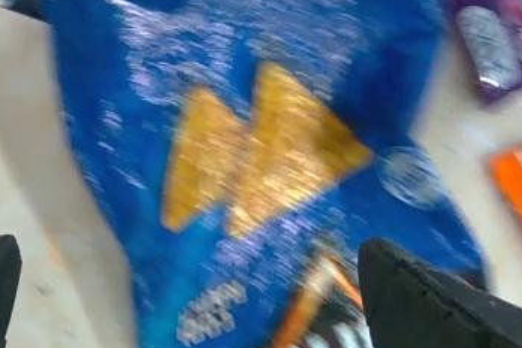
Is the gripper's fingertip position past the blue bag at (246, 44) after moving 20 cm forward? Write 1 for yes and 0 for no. 1
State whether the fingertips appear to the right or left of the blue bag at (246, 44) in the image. left
